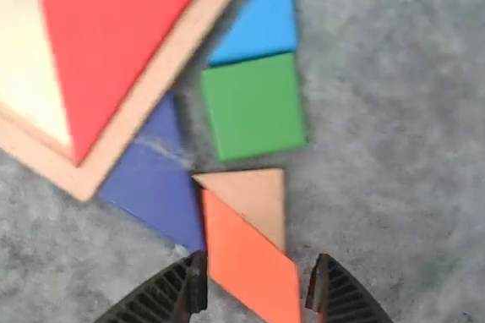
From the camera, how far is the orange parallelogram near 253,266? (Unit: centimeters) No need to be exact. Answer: 16 cm.
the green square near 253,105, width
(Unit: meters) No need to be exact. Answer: 0.04 m.
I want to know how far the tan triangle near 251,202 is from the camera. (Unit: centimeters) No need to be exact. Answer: 15 cm.
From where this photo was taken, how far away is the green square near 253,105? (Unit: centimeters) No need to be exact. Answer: 15 cm.
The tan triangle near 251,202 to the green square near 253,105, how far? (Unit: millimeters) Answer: 38 mm.
